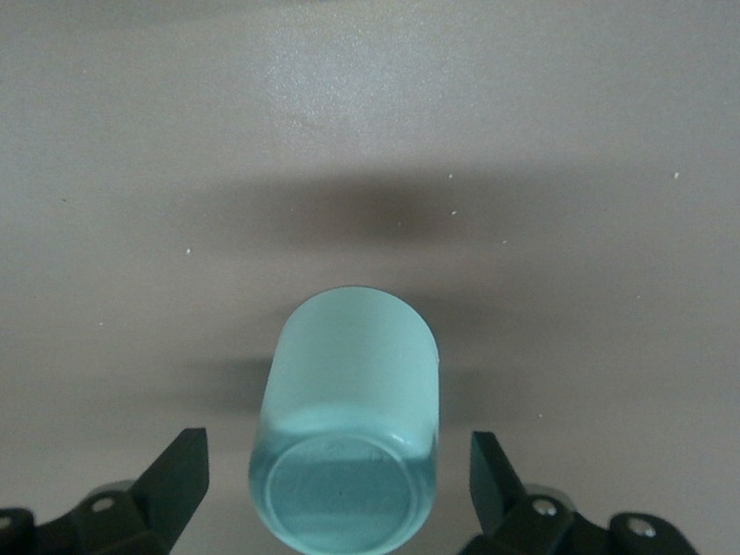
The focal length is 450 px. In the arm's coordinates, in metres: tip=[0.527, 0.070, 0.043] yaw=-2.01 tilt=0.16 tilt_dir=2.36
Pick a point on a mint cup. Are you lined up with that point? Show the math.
Mint cup: at (347, 445)
Spot straight below the gripper: (343, 442)
Error right in the picture ≈ 0.006 m
Error up in the picture ≈ 0.024 m
Picture right, in the arm's axes = (cos(yaw), sin(yaw)) = (cos(-2.01), sin(-2.01)) = (-0.425, -0.905)
Picture up, in the arm's axes = (-sin(yaw), cos(yaw)) = (0.905, -0.425)
Move = error right × picture right + error up × picture up = 0.006 × (-0.425, -0.905) + 0.024 × (0.905, -0.425) = (0.019, -0.016) m
New position = tip + move = (0.527, 0.070) + (0.019, -0.016) = (0.546, 0.054) m
Distance to move = √(0.019² + (-0.016)²) = 0.025 m
Lined up (within 0.02 m)? 0.025 ≥ 0.02, so no
